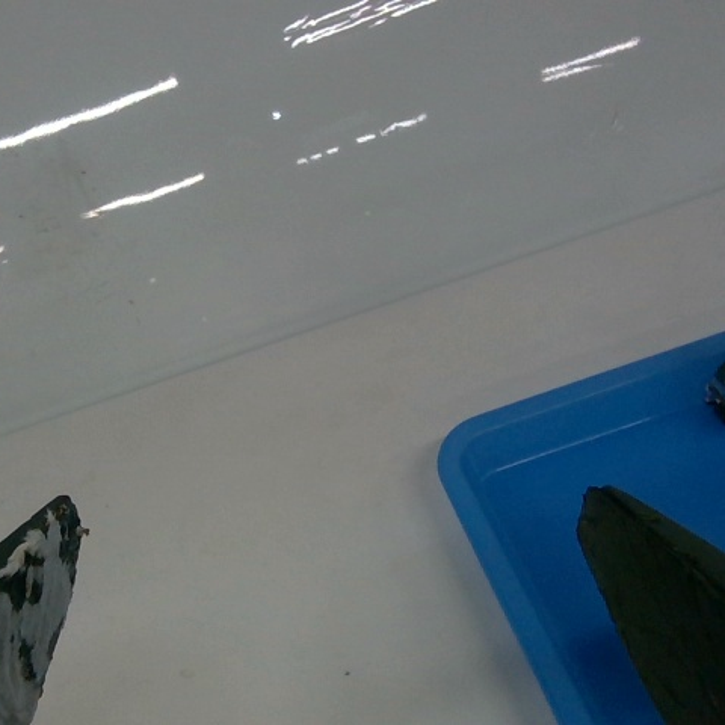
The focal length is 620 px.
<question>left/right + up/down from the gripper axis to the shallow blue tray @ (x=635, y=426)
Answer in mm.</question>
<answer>The gripper should go 205 millimetres to the right and 143 millimetres down.</answer>
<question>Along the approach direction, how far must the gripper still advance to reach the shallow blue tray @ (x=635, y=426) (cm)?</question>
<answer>22.6 centimetres in the pointing direction.</answer>
